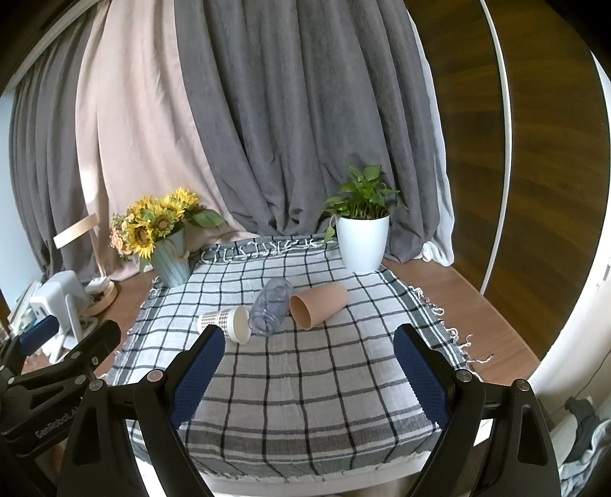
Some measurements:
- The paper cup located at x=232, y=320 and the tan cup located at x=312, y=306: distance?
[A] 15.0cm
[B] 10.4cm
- [A] 15.0cm
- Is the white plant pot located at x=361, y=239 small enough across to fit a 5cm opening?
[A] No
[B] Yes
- [A] No
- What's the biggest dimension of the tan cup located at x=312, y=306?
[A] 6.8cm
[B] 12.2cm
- [B] 12.2cm
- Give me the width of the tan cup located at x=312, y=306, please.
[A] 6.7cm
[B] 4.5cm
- [A] 6.7cm
